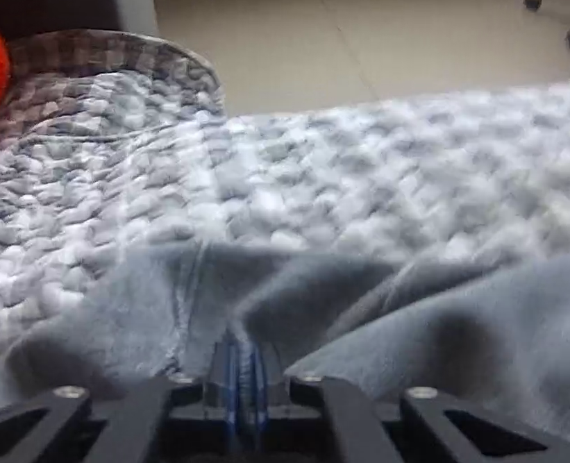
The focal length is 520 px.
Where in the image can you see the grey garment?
(525, 298)

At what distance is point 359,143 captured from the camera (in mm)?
278

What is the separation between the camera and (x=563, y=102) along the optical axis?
0.303 m

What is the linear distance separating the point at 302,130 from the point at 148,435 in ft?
0.800

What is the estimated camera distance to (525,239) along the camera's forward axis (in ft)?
0.700

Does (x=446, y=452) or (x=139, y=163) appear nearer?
(x=446, y=452)

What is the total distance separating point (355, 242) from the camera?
219 millimetres

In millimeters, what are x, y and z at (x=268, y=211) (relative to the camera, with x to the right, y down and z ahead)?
(-8, -9, 235)

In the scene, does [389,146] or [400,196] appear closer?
[400,196]

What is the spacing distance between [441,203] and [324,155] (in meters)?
0.069

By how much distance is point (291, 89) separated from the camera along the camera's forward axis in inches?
47.64

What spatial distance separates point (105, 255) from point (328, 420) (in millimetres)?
156

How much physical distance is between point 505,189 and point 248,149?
0.139 m

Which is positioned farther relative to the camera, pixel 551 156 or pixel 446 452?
pixel 551 156

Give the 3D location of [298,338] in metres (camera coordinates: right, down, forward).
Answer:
(0.005, 0.036, 0.174)

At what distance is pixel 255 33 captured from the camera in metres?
1.485

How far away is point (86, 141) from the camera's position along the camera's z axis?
340 mm

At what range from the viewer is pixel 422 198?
239mm
